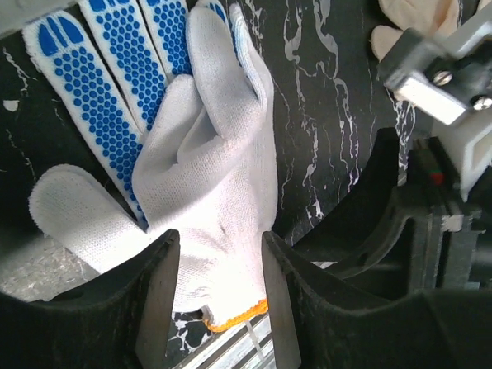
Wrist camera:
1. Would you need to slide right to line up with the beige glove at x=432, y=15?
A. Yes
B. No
A
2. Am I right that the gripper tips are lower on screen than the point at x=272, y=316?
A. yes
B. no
B
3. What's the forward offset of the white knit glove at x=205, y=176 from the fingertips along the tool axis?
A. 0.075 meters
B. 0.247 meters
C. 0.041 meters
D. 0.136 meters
C
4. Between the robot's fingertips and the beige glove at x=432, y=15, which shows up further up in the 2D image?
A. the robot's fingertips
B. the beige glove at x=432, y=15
B
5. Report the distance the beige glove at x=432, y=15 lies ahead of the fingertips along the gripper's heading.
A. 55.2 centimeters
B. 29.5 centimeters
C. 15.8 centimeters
B
